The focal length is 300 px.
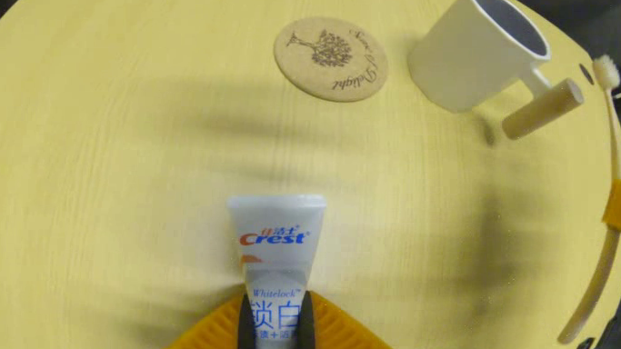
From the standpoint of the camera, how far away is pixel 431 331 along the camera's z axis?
0.18m

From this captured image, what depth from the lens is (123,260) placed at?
14.8 centimetres

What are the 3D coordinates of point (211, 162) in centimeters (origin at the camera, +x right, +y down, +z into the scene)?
(-6.2, -0.9, 17.5)

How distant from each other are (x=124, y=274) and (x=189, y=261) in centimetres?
4.7

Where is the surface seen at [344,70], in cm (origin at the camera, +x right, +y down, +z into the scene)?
(2.8, -9.0, 20.9)

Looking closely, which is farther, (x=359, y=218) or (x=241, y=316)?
(x=359, y=218)

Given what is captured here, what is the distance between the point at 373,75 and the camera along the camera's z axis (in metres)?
0.21

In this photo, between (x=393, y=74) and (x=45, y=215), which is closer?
(x=45, y=215)

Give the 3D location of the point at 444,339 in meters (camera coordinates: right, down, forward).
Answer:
(0.111, 0.144, 0.177)

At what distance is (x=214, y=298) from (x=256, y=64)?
18.4 centimetres

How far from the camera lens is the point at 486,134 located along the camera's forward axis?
23.1cm

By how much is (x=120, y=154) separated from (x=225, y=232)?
0.304 feet

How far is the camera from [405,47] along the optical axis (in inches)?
9.25

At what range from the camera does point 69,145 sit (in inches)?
6.07

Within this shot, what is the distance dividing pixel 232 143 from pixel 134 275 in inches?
4.61

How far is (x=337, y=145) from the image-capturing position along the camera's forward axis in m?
0.20

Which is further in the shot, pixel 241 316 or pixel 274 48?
pixel 274 48

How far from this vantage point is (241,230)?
0.415 ft

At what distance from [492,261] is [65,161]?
0.34 metres

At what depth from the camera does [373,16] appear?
0.774ft

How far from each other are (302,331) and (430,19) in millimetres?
332
